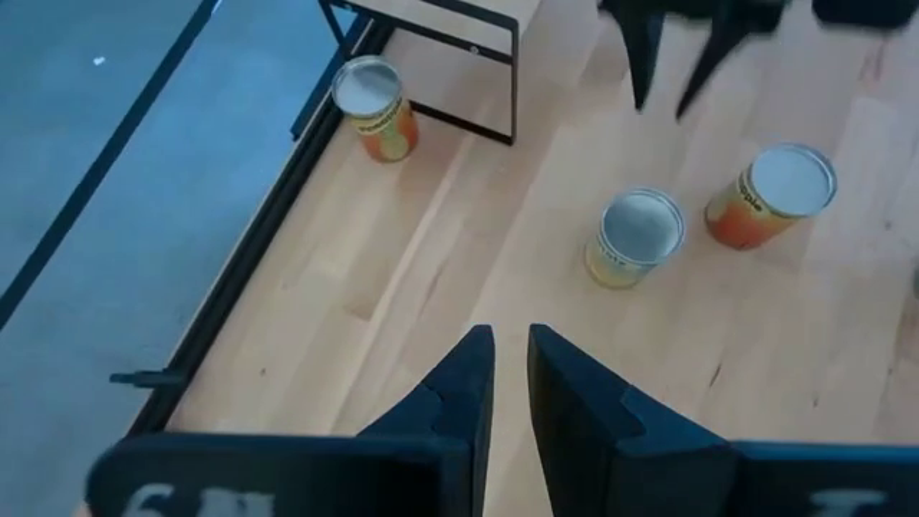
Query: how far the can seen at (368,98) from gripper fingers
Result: approx 39.9 cm
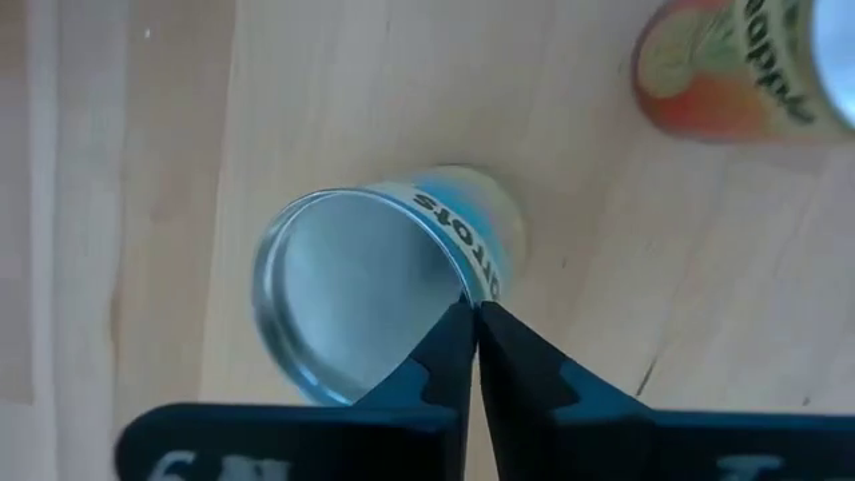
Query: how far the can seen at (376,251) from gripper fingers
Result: approx 3.4 cm
